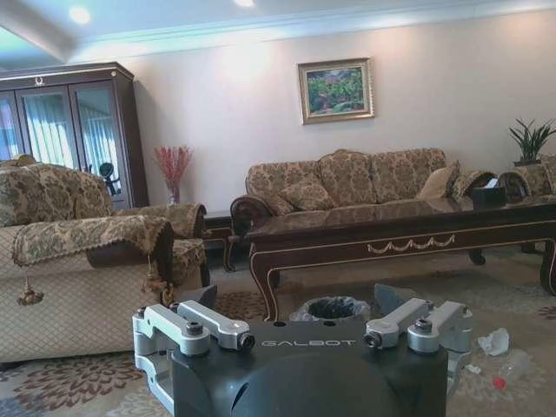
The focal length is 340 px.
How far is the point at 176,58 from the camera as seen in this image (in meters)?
3.70

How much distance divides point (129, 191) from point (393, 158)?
105.92 inches

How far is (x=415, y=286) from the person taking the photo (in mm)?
2180

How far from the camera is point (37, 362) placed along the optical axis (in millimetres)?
1647

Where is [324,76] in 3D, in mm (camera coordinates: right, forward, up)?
(475, 3711, 1492)

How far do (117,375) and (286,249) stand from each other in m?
0.94

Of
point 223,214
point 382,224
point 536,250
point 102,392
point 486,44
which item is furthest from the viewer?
point 486,44

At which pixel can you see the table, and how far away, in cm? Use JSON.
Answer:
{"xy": [408, 229], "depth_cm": 175.7}

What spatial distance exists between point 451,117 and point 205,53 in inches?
109.67

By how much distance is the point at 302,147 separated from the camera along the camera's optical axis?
12.434 feet

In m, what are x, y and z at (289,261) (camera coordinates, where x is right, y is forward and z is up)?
(0.047, 1.770, -0.241)

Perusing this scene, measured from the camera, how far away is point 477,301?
185.7 centimetres

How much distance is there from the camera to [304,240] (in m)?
1.76

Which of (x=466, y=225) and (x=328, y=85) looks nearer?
(x=466, y=225)

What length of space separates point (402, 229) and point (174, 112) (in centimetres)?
293.5

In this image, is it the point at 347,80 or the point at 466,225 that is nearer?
the point at 466,225

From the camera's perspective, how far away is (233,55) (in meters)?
3.70

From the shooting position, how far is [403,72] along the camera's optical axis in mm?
3730
